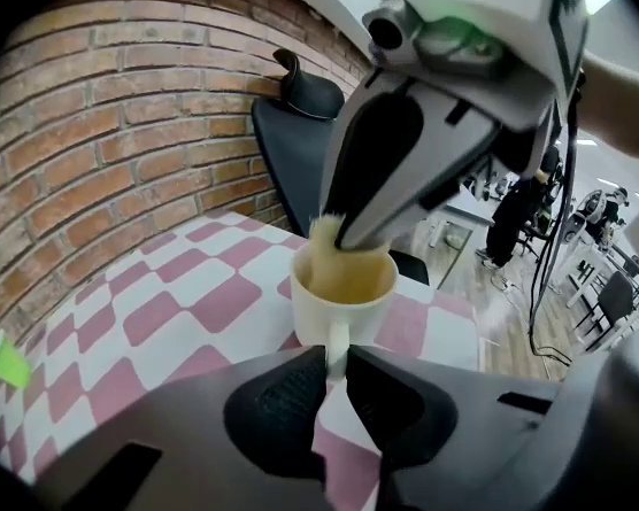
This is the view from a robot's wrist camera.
Prompt: How far into the scene is the cup located at (366, 314), counting from the camera?
[a] 11.5 cm
[b] 19.1 cm
[c] 4.2 cm
[d] 7.0 cm
Response: a

Prompt: Work out how far the cup located at (366, 314) is from the surface at (251, 164).
[a] 22.7 cm
[b] 55.7 cm
[c] 35.5 cm
[d] 14.5 cm
Response: b

Prompt: closer one? the surface at (480, 312) / the surface at (282, 132)
[a] the surface at (480, 312)
[b] the surface at (282, 132)
Response: b

Prompt: how far away is the surface at (282, 132) from the surface at (226, 132)
[a] 26.5 cm
[b] 17.0 cm
[c] 41.5 cm
Response: b

Prompt: Guess how far the surface at (251, 164) is from the lens.
[a] 108.4 cm
[b] 49.6 cm
[c] 22.7 cm
Response: b

